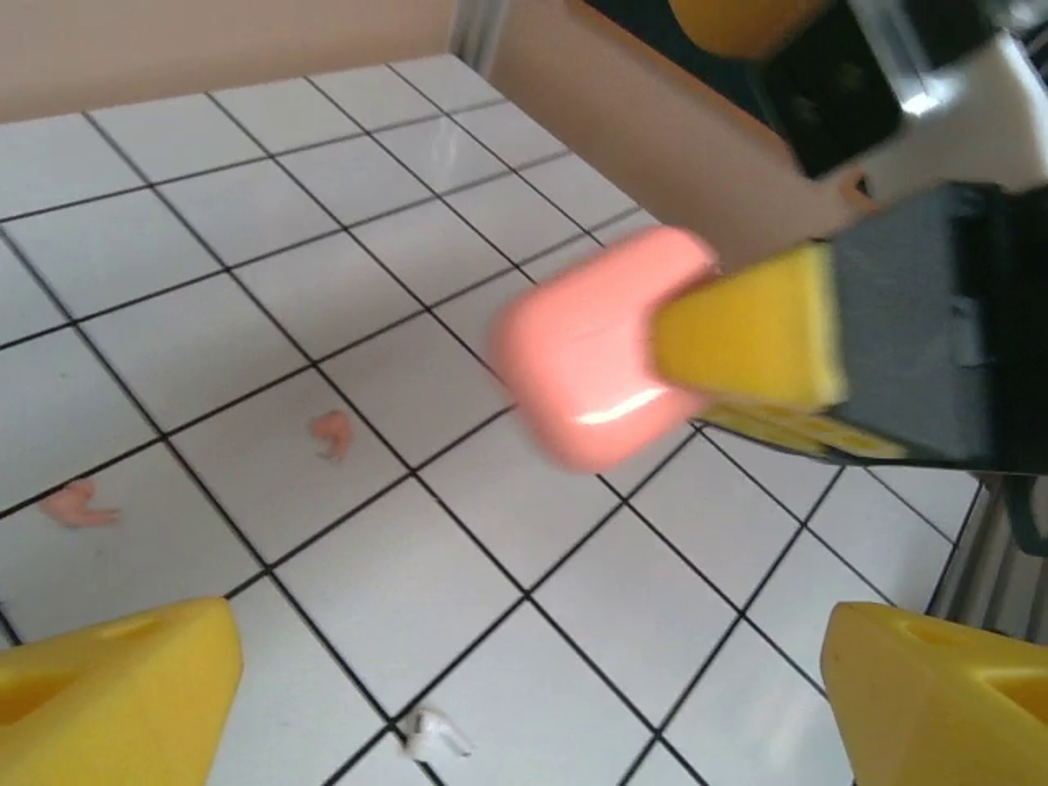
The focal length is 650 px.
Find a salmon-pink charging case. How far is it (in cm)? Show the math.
Pixel: (573, 343)
Edges: (577, 267), (674, 428)
Size in pixels = sqrt((674 - 577)^2 + (428 - 267)^2) = 188 px
Real size ≈ 4.2 cm
Depth = focal length * real size / size in pixels = 650 * 4.2 / 188 = 14.5 cm
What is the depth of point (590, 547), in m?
0.40
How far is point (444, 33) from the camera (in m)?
0.74
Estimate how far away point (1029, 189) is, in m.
0.14
